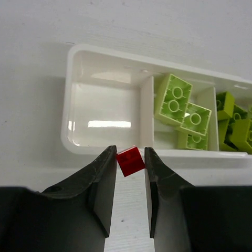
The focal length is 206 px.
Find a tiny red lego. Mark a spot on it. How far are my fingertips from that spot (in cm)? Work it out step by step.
Where the fingertips would meet: pixel (133, 151), depth ~ 14.9 cm
Tiny red lego: pixel (130, 161), depth ~ 14.2 cm
Forward = object depth - fingertip depth = 14.2 - 14.9 = -0.7 cm
Right of the fingertips ~ -0.3 cm
Down from the fingertips ~ 0.6 cm
Straight-line distance = sqrt(forward**2 + right**2 + down**2) = sqrt((-0.7)**2 + (-0.3)**2 + 0.6**2) = 1.0 cm
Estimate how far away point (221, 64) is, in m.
0.328
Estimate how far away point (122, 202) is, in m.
0.235
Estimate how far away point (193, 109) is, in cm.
23.5
